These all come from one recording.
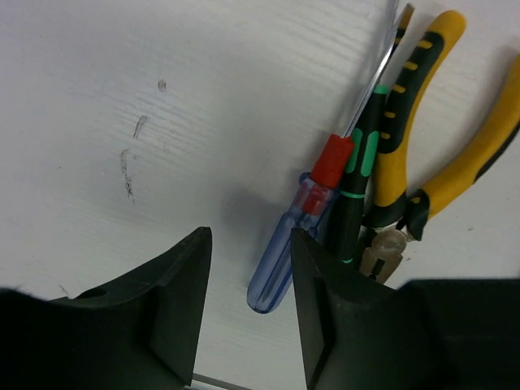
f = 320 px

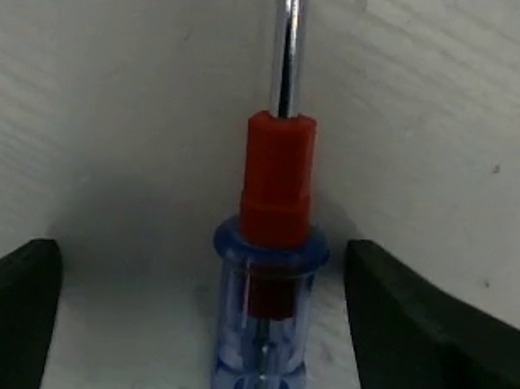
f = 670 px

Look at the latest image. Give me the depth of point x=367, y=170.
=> about 5.3 inches
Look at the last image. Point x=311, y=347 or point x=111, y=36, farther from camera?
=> point x=311, y=347
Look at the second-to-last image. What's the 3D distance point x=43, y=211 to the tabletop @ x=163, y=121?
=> about 3.3 inches
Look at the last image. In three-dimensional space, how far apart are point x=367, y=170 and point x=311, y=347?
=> about 1.7 inches
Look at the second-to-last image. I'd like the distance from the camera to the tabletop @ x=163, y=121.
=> about 5.8 inches
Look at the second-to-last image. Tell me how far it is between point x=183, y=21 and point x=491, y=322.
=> about 5.7 inches
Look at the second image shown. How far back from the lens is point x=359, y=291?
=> about 5.2 inches
